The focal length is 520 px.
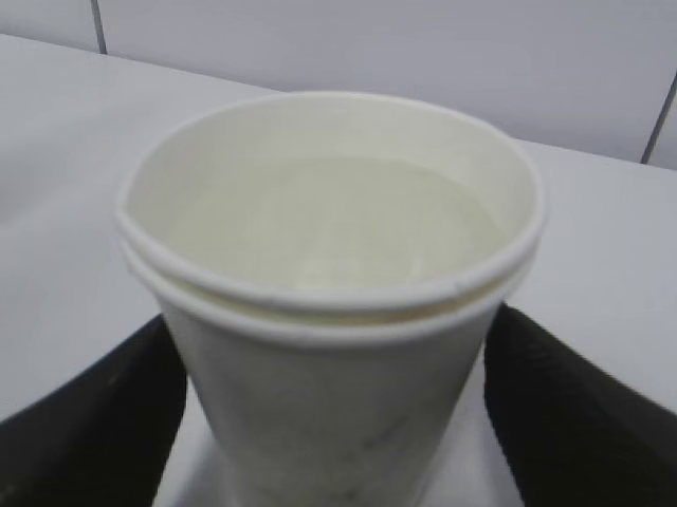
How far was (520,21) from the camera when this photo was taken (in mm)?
300

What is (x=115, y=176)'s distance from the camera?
264mm

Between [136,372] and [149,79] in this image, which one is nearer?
[136,372]

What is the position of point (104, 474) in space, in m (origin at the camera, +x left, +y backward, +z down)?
(0.036, -0.080, 0.037)

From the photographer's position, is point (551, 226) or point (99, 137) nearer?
point (551, 226)

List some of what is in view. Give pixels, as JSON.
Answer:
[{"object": "cup", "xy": [328, 348]}]

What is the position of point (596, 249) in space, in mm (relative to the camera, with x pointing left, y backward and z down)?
(-109, -222, 7)

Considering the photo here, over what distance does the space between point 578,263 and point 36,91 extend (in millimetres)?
358

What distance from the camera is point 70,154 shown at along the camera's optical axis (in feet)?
0.929

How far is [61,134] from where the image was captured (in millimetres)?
305

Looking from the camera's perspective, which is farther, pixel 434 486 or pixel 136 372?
pixel 434 486

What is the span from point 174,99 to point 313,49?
0.336 feet

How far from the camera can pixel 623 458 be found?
70 mm

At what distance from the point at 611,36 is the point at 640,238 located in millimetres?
124

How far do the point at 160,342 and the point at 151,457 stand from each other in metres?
0.022

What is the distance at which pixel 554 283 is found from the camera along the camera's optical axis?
0.203 metres

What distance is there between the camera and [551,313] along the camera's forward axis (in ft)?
0.618

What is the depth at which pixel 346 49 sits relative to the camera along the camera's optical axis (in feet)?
1.161
